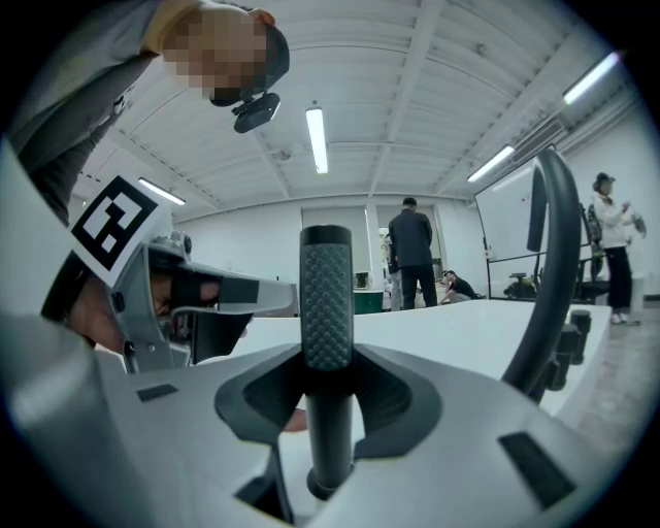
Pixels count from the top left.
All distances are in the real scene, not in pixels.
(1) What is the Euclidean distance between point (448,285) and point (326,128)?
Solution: ~10.7 ft
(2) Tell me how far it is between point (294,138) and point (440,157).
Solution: ~8.5 ft
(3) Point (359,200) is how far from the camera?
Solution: ~11.4 ft
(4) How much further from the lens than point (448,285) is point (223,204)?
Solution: ~2.7 ft
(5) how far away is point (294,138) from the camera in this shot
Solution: ~6.3 ft
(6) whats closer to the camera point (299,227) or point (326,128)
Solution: point (326,128)
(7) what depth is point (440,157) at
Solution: ~7.2 ft
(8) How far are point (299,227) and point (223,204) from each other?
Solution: ~6.8 ft
